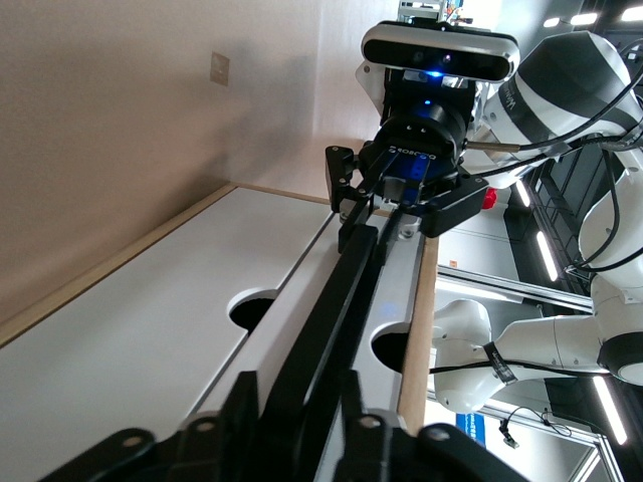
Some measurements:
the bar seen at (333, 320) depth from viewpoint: 17.6 cm
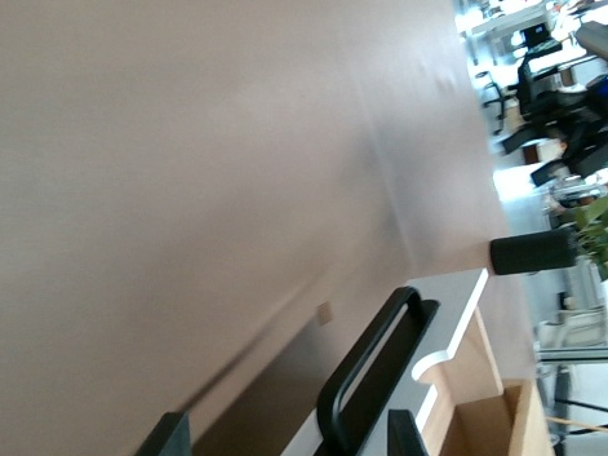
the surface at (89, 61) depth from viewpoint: 37.0 cm
